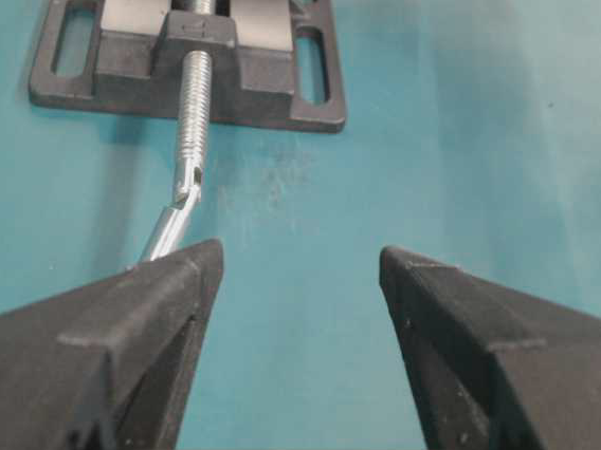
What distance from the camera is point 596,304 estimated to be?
12.62 inches

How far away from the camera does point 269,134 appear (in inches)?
13.40

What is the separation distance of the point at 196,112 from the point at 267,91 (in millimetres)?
76

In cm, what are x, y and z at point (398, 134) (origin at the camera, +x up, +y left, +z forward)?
(4.8, -5.2, 35.9)

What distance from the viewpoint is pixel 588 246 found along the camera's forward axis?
1.116 ft

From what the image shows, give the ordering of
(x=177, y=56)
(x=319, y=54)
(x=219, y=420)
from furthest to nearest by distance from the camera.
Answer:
1. (x=319, y=54)
2. (x=177, y=56)
3. (x=219, y=420)

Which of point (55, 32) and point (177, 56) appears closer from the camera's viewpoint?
point (177, 56)

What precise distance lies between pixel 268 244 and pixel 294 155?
0.183ft

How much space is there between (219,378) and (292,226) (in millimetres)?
81

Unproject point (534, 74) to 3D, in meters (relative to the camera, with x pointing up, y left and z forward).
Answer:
(0.092, -0.143, 0.412)

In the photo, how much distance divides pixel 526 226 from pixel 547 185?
0.04 m

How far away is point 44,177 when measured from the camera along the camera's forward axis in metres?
0.30

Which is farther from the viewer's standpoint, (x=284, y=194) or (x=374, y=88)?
(x=374, y=88)

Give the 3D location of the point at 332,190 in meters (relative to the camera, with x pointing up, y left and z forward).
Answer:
(0.017, -0.016, 0.328)

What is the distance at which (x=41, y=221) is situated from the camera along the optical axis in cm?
28.6

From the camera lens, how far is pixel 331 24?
1.288ft

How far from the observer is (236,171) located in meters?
0.32

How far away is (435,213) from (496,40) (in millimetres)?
155

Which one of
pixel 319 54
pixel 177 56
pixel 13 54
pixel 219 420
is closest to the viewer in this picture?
pixel 219 420

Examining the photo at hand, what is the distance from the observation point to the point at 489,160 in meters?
0.36

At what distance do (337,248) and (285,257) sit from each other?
0.03m

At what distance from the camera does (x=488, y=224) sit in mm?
335

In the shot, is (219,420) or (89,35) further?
(89,35)
